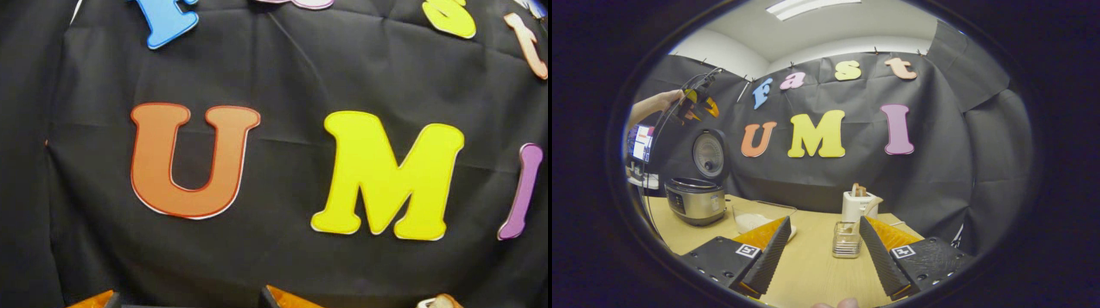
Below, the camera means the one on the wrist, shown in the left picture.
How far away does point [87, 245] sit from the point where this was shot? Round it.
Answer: 60 centimetres.
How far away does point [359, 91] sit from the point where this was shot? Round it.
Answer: 55 centimetres.
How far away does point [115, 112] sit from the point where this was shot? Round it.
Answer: 63 centimetres.
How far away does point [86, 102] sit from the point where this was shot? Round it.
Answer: 62 centimetres.
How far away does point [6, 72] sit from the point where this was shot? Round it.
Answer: 44 centimetres.
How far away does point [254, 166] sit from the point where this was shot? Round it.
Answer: 58 centimetres.
